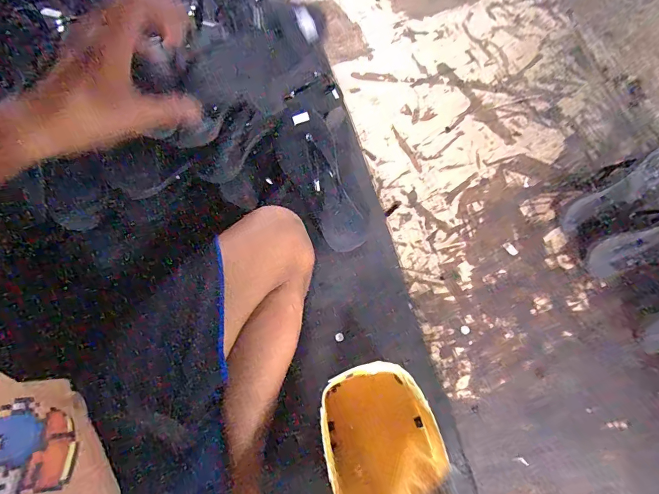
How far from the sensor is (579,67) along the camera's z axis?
0.743 m

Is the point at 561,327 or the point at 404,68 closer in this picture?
the point at 561,327

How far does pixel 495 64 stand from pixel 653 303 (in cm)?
50.1

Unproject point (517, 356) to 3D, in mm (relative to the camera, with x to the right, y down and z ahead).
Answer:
(267, 155, 547)

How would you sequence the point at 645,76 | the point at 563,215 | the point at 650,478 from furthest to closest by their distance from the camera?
the point at 645,76, the point at 563,215, the point at 650,478

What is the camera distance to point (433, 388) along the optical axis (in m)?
0.539

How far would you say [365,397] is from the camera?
484mm

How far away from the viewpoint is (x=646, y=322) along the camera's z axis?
0.540 meters

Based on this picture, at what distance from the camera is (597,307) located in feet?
1.859

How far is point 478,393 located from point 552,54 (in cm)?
66.0

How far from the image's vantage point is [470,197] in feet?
2.147

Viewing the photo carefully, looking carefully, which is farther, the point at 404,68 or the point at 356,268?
the point at 404,68

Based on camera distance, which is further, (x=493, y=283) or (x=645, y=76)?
(x=645, y=76)

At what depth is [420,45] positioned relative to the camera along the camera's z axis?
0.791 meters

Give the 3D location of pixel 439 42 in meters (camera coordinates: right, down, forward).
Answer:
(0.226, -0.421, 0.791)

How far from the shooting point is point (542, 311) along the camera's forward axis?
57.3cm

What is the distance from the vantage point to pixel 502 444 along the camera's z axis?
0.506m

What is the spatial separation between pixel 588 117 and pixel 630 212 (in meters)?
0.211

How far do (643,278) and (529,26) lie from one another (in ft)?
1.782

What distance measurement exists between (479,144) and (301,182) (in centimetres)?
33.9

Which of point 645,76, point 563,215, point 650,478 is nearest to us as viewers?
point 650,478

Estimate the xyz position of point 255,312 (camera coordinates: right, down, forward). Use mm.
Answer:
(-93, 82, 483)

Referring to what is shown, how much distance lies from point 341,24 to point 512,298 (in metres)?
0.640
